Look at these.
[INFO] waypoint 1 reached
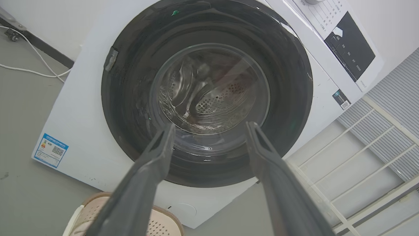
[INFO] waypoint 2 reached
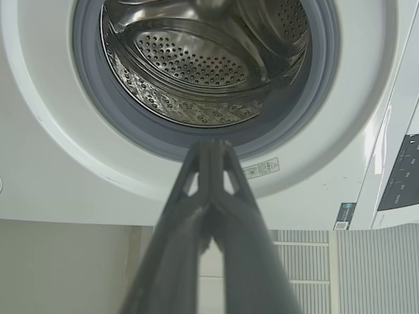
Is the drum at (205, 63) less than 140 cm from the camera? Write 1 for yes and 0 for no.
1
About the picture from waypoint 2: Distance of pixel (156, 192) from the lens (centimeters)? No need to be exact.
About 59 cm.
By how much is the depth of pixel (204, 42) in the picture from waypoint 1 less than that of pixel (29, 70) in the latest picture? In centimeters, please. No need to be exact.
9 cm.
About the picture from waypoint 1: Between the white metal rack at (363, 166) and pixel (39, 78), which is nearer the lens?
Pixel (39, 78).
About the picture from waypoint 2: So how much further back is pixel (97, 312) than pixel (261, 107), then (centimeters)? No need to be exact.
About 88 cm.
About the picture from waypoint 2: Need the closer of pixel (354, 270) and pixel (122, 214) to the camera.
Pixel (122, 214).
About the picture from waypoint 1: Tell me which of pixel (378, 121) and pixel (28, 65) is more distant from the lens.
Pixel (378, 121).
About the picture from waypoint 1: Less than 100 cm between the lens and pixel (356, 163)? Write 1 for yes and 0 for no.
0
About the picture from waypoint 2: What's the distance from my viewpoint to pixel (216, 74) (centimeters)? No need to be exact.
About 86 cm.
